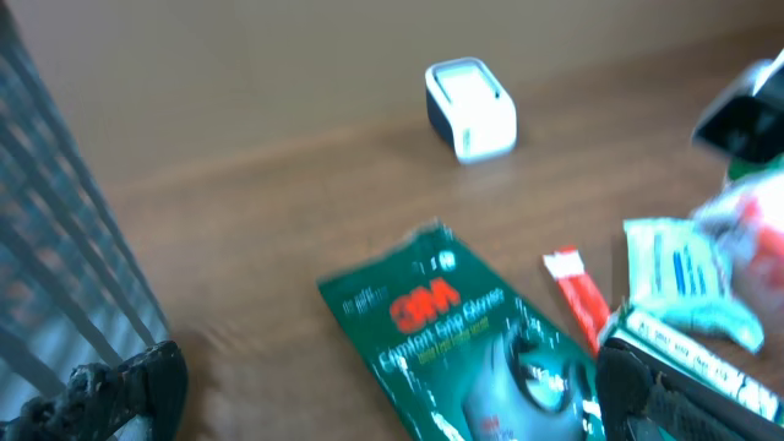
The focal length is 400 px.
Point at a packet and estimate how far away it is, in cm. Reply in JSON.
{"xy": [483, 374], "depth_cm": 27.4}
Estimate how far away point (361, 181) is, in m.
0.511
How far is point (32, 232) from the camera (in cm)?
17.8
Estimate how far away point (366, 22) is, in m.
0.570
